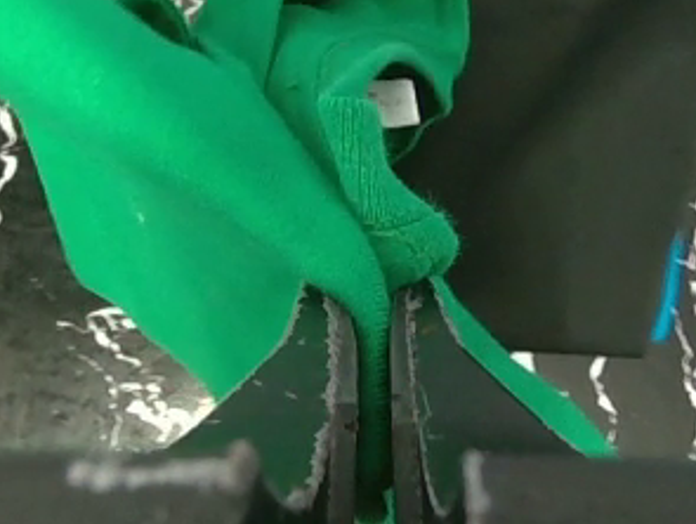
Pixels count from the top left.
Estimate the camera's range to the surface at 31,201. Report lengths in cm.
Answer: It's roughly 41.0cm from the lens.
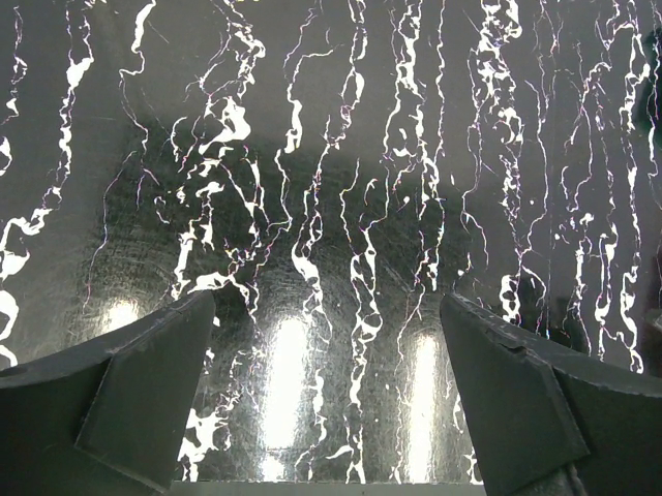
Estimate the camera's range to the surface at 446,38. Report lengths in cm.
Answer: It's roughly 43.7cm from the lens.
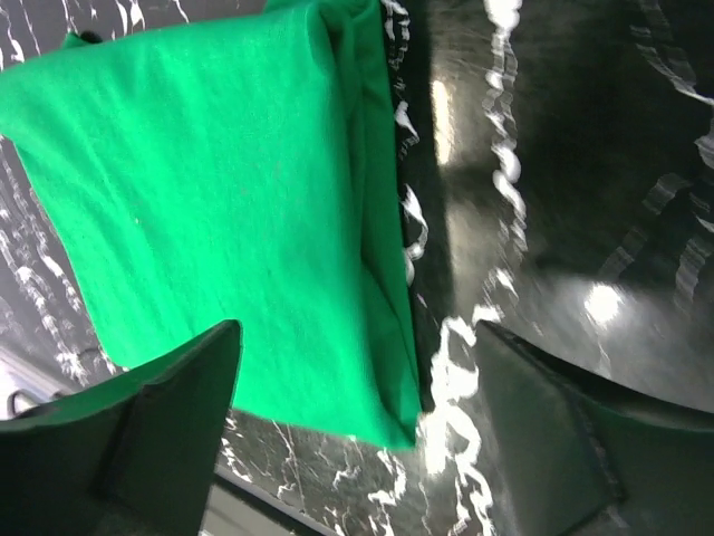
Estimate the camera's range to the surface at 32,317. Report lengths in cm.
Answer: It's roughly 50.1cm from the lens.
